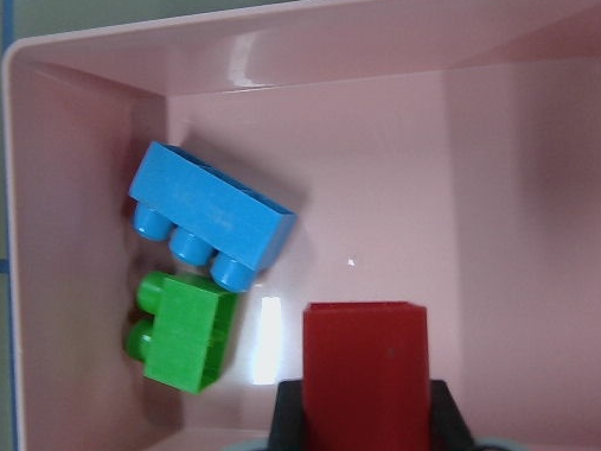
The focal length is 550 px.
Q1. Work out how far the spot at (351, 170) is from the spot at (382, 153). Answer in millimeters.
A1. 21 mm

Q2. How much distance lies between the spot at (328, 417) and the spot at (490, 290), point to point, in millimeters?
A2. 209 mm

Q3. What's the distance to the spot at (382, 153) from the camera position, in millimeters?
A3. 334 mm

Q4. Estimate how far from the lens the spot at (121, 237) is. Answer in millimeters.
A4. 369 mm

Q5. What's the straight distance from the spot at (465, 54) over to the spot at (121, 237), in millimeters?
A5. 243 mm

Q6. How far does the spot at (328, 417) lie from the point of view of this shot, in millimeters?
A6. 138 mm

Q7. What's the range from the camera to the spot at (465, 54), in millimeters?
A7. 298 mm

